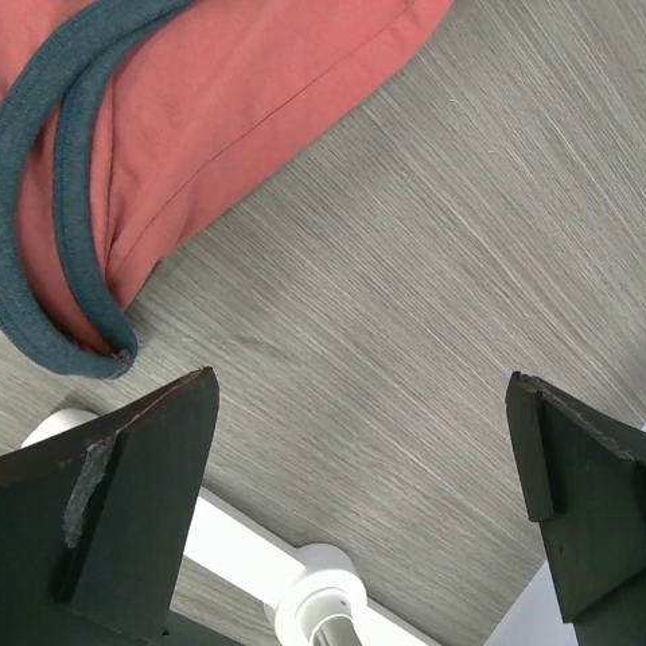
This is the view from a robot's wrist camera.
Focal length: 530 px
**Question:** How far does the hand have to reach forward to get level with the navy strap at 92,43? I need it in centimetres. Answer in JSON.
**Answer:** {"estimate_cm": 14.9}

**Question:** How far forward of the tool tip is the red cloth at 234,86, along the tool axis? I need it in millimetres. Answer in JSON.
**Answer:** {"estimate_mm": 162}

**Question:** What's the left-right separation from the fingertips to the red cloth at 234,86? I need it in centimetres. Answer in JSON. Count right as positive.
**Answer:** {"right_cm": -6.3}

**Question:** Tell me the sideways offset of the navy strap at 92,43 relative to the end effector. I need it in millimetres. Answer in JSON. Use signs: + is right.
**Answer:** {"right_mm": -117}

